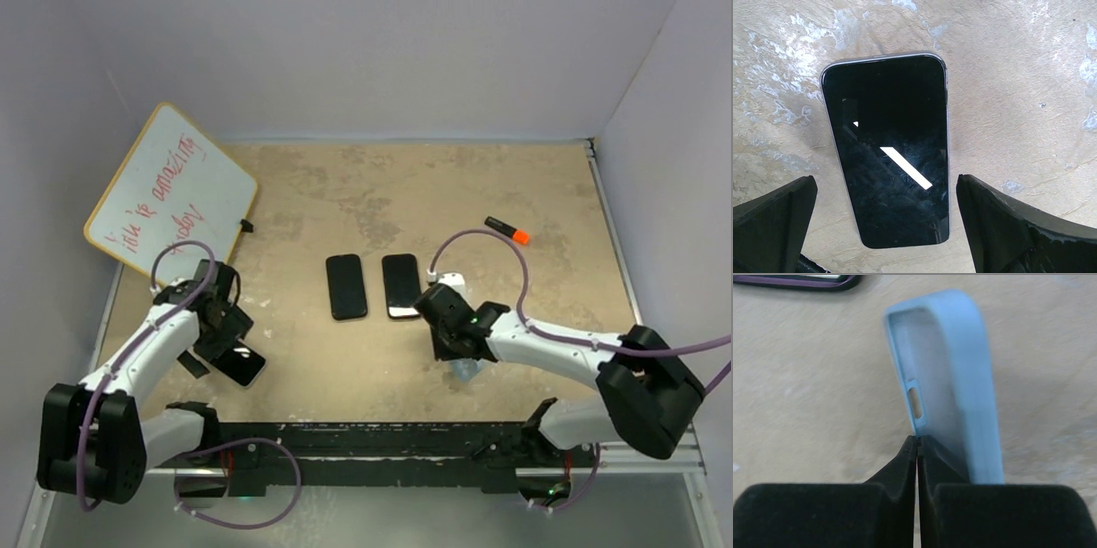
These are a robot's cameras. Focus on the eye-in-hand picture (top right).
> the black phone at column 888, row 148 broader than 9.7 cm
No
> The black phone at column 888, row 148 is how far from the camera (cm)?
The black phone at column 888, row 148 sits about 15 cm away.
